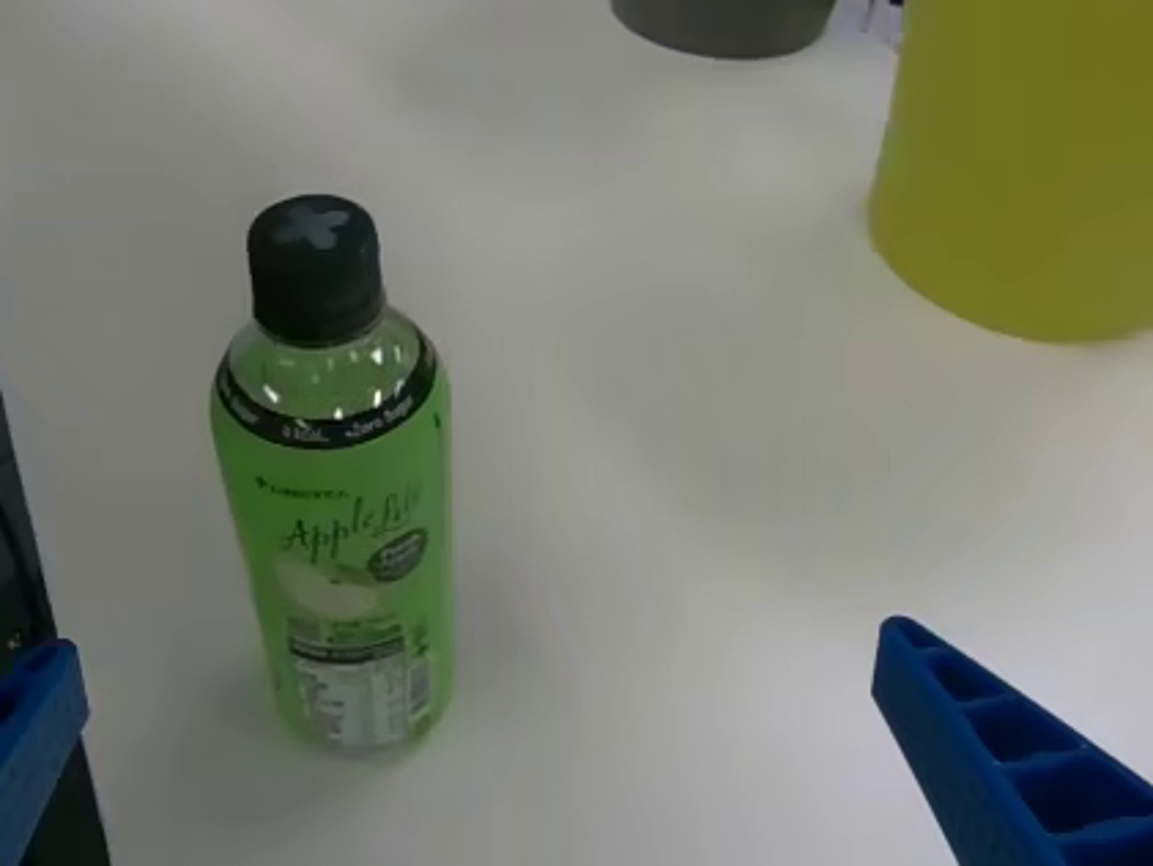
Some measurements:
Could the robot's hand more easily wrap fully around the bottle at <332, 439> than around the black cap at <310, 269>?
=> no
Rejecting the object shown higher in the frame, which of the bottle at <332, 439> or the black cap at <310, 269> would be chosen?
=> the bottle
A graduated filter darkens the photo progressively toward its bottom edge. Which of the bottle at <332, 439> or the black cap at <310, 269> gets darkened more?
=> the bottle
